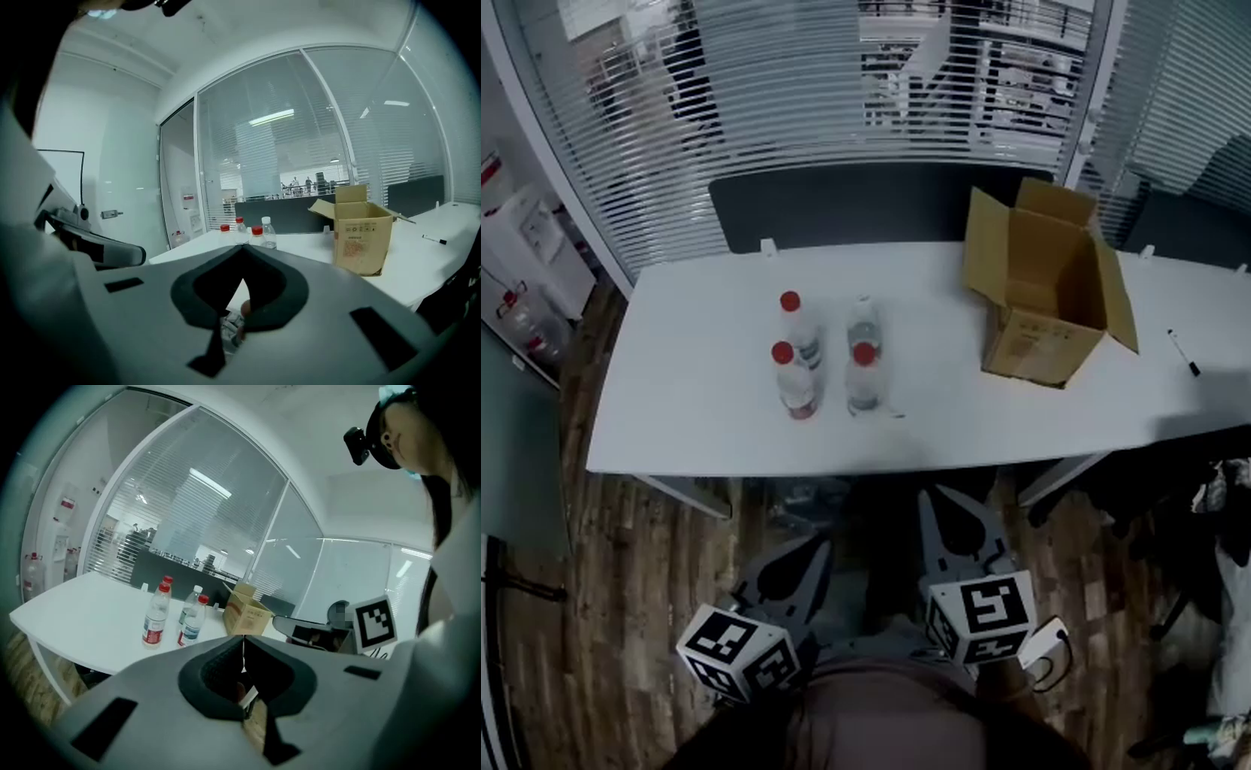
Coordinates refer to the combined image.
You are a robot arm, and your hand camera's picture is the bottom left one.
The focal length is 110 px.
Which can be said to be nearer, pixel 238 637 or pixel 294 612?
pixel 238 637

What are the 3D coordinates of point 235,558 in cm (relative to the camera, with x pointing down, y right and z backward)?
(-17.5, -6.5, -97.8)

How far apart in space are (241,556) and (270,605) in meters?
0.682

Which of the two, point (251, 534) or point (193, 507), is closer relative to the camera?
point (193, 507)

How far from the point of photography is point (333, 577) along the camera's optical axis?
149.8 cm

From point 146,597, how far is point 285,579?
139.1 cm

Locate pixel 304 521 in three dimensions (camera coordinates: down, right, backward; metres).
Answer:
(-0.810, 0.866, -1.354)

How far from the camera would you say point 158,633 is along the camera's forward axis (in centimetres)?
28.3

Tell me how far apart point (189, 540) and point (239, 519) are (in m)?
0.448

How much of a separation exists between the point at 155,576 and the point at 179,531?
345mm

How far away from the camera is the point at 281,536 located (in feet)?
3.884

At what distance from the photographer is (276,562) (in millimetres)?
1220

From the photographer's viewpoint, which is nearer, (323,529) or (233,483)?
(233,483)

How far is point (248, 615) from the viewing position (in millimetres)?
573

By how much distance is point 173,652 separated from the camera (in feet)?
0.209

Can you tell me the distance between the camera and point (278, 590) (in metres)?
1.358

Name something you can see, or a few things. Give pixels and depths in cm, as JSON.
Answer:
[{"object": "bottles", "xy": [156, 618], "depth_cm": 26.3}]

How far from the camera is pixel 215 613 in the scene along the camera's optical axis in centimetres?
84.3
